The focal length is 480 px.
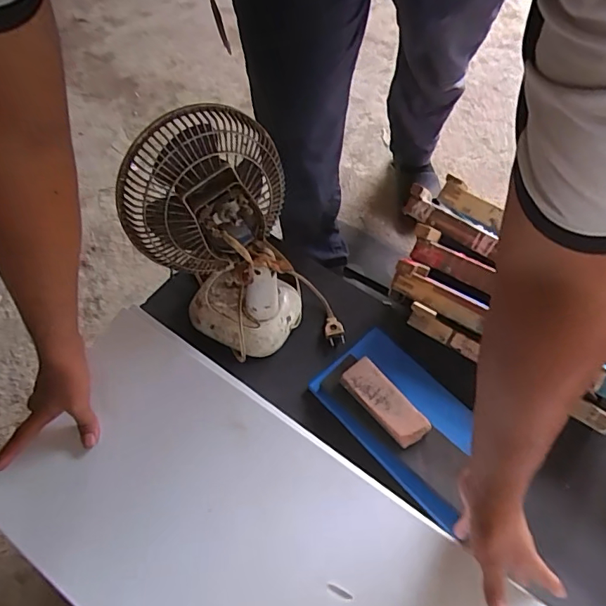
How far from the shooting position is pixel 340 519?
0.56 metres

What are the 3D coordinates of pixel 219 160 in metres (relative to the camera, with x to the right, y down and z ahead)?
(-0.096, -0.164, 0.556)

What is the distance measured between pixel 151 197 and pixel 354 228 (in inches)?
29.98

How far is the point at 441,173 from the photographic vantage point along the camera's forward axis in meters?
1.32

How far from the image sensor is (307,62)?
0.63m

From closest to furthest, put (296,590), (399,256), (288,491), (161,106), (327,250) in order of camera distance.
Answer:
(296,590)
(288,491)
(327,250)
(399,256)
(161,106)

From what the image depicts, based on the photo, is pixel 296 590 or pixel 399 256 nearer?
pixel 296 590

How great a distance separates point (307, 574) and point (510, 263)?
0.39 m

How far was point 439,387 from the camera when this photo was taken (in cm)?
71.5

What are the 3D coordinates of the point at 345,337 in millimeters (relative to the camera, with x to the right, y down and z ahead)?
(68, 54, 769)

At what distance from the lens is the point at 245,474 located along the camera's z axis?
58.3 centimetres

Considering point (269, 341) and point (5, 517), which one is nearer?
point (5, 517)

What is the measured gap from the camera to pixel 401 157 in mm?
1194

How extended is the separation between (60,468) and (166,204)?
0.33m

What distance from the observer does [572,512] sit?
64.5 cm

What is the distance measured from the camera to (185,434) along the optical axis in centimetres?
60.7

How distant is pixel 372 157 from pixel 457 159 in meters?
0.24

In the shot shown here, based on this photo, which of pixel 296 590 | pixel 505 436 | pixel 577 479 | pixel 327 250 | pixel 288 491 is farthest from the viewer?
pixel 327 250

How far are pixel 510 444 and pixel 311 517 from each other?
251mm

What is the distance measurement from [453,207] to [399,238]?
336mm

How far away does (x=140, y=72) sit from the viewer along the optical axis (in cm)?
143.8

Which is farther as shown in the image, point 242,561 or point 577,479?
point 577,479

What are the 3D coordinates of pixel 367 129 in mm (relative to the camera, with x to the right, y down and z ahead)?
(183, -493, 1374)
